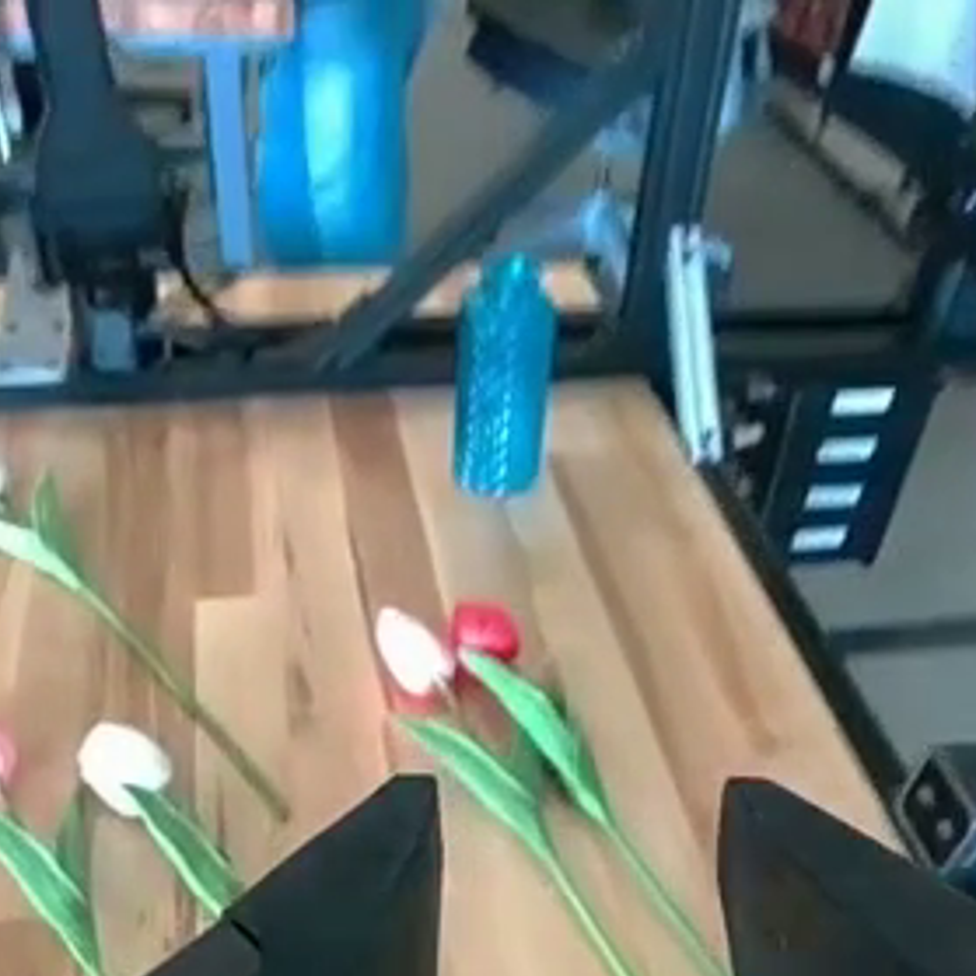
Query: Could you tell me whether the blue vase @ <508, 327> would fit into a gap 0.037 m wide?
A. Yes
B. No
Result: B
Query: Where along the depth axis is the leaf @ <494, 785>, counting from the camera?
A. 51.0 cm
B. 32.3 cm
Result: A
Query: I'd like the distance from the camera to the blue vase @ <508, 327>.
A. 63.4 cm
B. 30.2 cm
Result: A
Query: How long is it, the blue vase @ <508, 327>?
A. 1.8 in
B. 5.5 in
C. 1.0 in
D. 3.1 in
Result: B
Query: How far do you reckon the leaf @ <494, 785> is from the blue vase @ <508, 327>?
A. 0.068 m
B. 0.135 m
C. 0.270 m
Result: C
